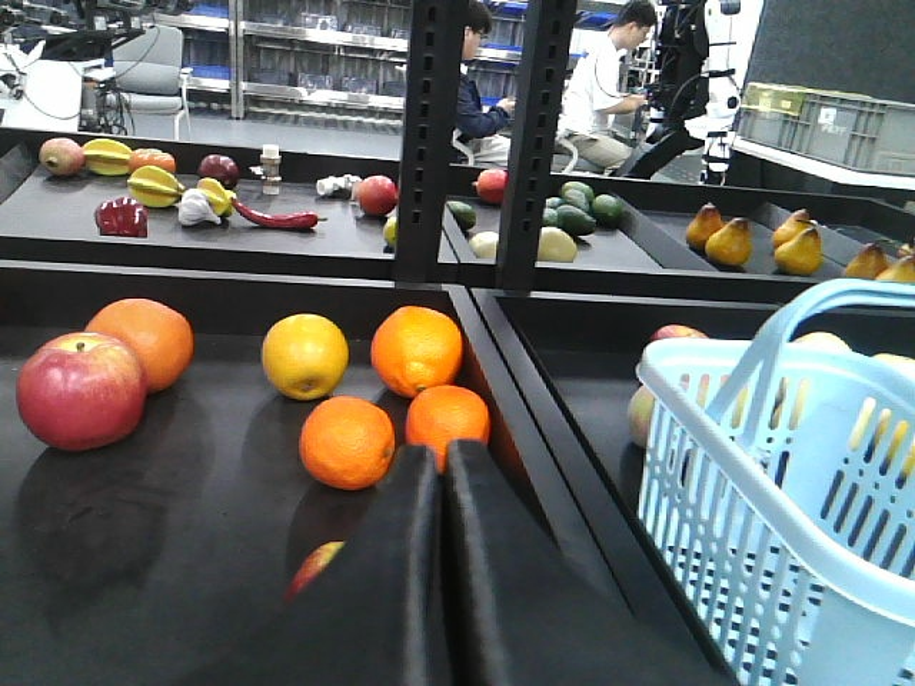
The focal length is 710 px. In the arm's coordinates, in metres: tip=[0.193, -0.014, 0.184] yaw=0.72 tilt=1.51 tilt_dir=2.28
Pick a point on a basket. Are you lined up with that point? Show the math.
Basket: pixel (744, 502)
Going straight down, the gripper lands: below the picture
Gap right in the picture ~ 0.202 m
Gap up in the picture ~ 0.224 m
Picture right, in the arm's axes = (cos(yaw), sin(yaw)) = (cos(0.72), sin(0.72)) = (0.752, 0.659)
Picture up, in the arm's axes = (-sin(yaw), cos(yaw)) = (-0.659, 0.752)
Move = gap right * picture right + gap up * picture up = 0.202 * (0.752, 0.659) + 0.224 * (-0.659, 0.752) = (0.004, 0.302) m
Target = tip + move = (0.193, -0.014) + (0.004, 0.302) = (0.197, 0.288) m
Length of the move = sqrt(0.004**2 + 0.302**2) = 0.302 m
Lined up (within 0.02 m)? 0.302 >= 0.02, so no
